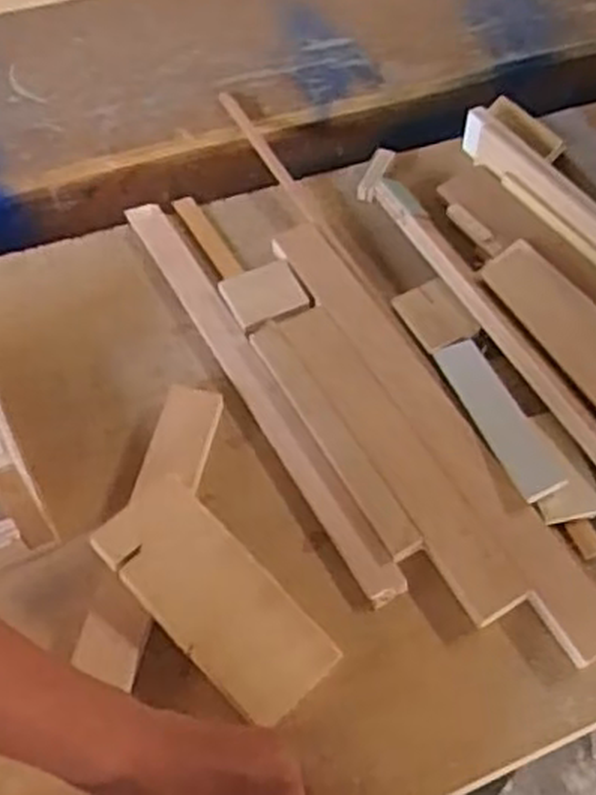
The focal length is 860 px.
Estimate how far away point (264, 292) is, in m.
0.711
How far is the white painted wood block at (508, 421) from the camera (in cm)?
66.1
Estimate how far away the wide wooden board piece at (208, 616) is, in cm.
55.6
